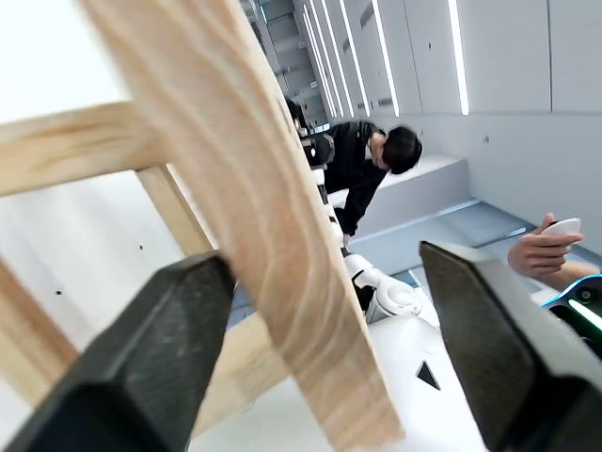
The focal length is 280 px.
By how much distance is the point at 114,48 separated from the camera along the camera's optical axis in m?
0.064

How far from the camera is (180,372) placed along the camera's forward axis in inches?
2.43

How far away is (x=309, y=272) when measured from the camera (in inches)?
3.16

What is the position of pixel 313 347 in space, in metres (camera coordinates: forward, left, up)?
(0.088, 0.000, -0.033)

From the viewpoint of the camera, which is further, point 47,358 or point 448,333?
point 47,358

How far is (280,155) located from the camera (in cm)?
7.5

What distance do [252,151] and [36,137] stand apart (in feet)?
0.238

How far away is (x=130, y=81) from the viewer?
0.066 metres

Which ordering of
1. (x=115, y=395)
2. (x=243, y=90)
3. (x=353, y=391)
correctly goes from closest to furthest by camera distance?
(x=115, y=395), (x=243, y=90), (x=353, y=391)

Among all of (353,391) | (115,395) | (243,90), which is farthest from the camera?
(353,391)

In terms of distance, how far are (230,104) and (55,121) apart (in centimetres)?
6.2

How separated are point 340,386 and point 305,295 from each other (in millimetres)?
37

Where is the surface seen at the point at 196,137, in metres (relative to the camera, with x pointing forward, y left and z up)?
(0.071, 0.030, 0.026)

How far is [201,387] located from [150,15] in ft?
0.285

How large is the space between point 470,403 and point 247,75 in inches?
3.82

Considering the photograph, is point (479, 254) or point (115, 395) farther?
point (479, 254)

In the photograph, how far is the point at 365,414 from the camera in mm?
102

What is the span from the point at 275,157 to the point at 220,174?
0.049ft

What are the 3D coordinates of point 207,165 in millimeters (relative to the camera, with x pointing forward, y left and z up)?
(73, 27, 19)

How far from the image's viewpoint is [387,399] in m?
0.102

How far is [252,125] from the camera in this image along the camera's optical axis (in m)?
0.072

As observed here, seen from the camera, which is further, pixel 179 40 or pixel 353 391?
pixel 353 391

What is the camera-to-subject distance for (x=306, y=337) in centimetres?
8.7
